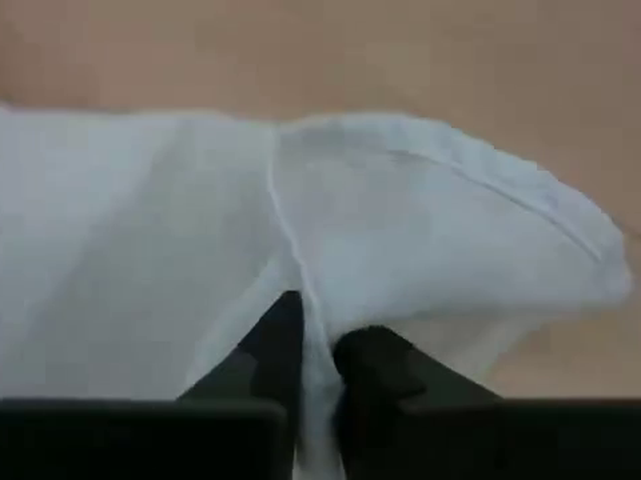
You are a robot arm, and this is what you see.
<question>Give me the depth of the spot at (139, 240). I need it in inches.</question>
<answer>5.0 inches</answer>
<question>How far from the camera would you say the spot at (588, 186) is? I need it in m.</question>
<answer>0.123 metres</answer>
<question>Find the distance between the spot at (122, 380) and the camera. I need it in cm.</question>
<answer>12.6 centimetres</answer>
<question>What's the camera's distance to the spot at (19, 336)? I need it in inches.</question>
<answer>4.9 inches</answer>
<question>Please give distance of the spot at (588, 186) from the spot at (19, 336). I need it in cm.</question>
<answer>17.0 centimetres</answer>
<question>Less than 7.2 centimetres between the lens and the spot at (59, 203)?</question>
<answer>no</answer>
